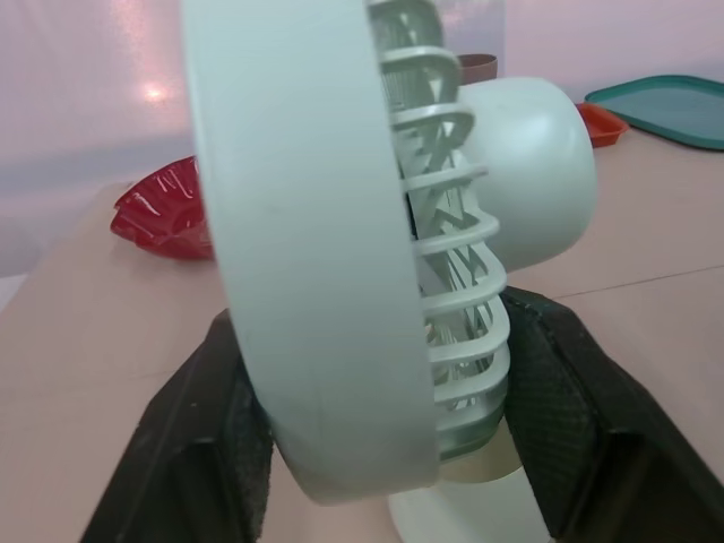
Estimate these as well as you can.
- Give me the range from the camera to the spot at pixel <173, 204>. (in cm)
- around 49.9 cm
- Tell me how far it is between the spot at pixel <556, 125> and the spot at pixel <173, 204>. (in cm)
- around 47.9 cm
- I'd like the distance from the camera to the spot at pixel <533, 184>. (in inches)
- around 3.7 in
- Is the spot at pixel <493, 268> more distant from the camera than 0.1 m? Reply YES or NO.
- NO
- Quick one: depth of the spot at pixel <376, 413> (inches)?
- around 2.5 in
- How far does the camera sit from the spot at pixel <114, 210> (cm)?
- around 53.9 cm
